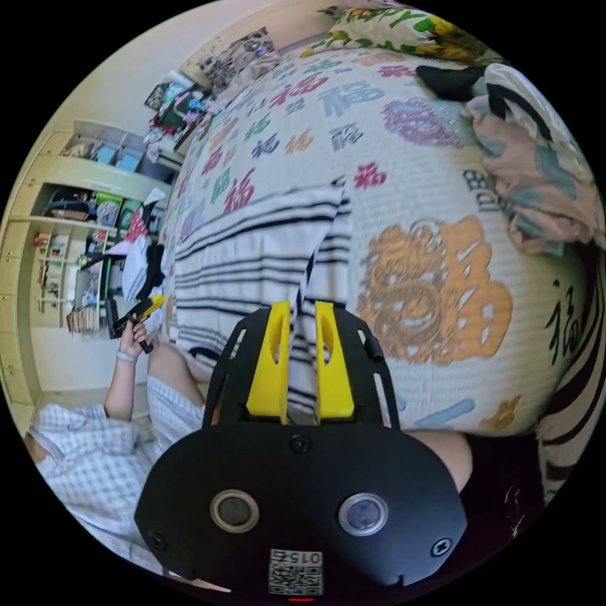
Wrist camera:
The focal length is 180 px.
Input: The spot at pixel (x=429, y=208) further away than the spot at pixel (x=344, y=167)?
[A] No
[B] Yes
Output: A
Input: Checking: how far is the spot at pixel (x=363, y=240) from my camera right now?
[A] 0.220 meters
[B] 0.101 meters
[C] 0.482 meters
Output: A
Input: Given the spot at pixel (x=363, y=454) and the spot at pixel (x=404, y=204), return the one closer to the camera.
[A] the spot at pixel (x=363, y=454)
[B] the spot at pixel (x=404, y=204)
Output: A
Input: Let me know the depth of the spot at pixel (x=416, y=200).
[A] 0.272 meters
[B] 0.180 meters
Output: B
Input: The spot at pixel (x=409, y=332) closer than 0.4 meters to the lens?
[A] Yes
[B] No
Output: A
